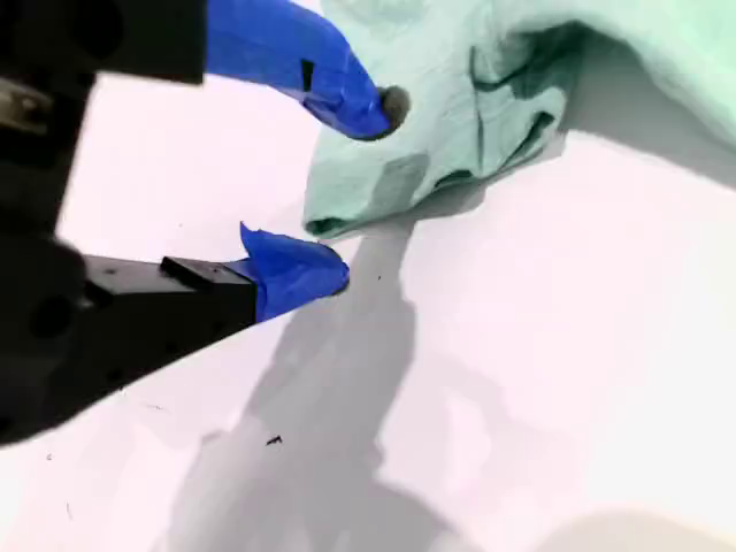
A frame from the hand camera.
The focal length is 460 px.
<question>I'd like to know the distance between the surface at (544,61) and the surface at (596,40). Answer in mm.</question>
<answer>20 mm.</answer>
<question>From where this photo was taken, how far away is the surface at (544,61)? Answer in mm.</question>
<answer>154 mm.</answer>
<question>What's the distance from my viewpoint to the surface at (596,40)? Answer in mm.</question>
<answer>155 mm.</answer>
